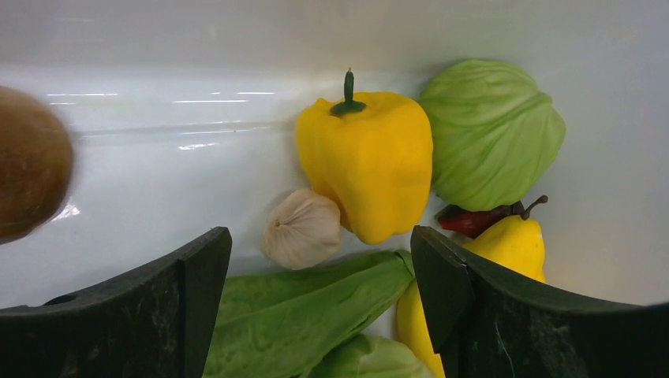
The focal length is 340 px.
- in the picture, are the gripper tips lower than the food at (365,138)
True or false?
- True.
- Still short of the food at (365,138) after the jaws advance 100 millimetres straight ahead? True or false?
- False.
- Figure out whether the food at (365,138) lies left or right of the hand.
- Right.
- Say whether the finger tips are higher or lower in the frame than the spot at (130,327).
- Higher.
